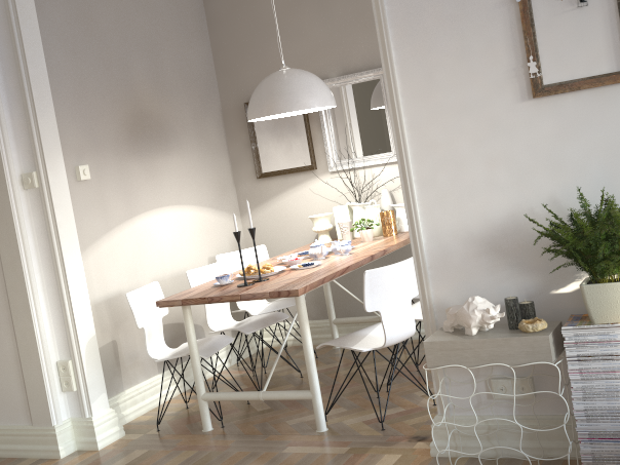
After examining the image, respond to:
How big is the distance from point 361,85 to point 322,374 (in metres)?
1.95

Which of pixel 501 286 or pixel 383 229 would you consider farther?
pixel 383 229

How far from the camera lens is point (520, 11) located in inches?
140

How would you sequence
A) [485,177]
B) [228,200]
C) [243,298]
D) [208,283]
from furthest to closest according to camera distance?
[228,200], [208,283], [243,298], [485,177]

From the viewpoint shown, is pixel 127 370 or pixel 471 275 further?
pixel 127 370

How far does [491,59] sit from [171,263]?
2940 mm

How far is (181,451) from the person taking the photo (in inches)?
181

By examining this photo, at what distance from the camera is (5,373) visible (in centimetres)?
494

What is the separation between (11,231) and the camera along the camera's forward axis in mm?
4744

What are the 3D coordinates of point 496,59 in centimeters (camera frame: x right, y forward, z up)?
(74, 364, 69)

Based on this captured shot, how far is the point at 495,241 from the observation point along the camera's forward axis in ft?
12.3

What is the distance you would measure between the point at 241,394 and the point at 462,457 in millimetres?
1304

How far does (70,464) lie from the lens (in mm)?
4671

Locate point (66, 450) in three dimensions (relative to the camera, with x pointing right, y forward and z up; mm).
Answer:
(-1307, 4833, -1167)

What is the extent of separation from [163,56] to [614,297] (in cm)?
373

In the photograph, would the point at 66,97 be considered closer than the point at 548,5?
No

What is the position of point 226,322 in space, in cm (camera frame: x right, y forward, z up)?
(-54, 580, -58)

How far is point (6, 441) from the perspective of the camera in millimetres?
4972

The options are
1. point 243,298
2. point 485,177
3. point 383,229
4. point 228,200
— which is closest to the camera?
point 485,177

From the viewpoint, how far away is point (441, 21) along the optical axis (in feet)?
12.2

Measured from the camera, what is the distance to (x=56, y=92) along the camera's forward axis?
5.12m

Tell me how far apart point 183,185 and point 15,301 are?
1.67m

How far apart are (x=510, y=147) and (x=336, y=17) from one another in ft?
9.25
